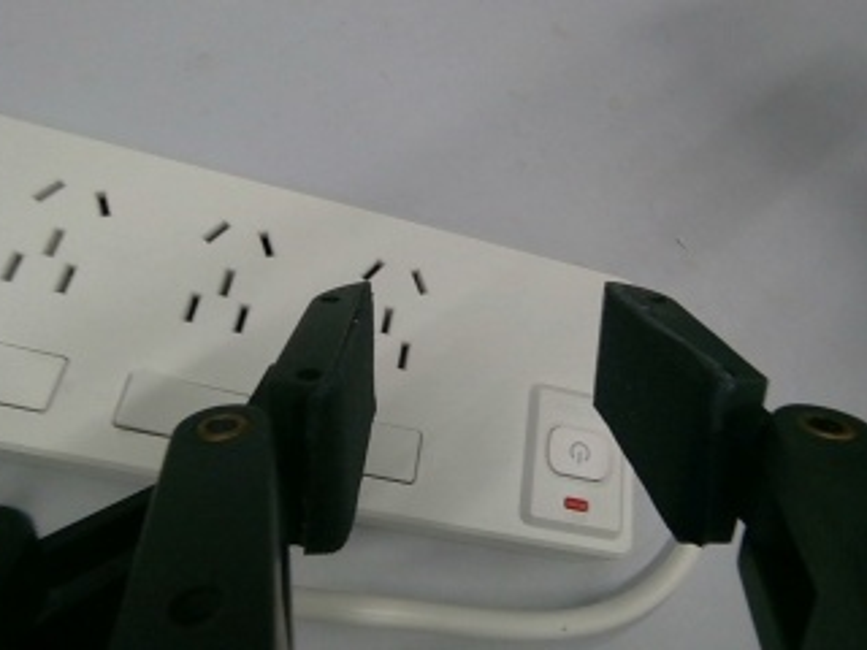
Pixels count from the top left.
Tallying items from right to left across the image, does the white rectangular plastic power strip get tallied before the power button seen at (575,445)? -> no
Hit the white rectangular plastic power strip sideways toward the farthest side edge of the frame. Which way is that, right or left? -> right
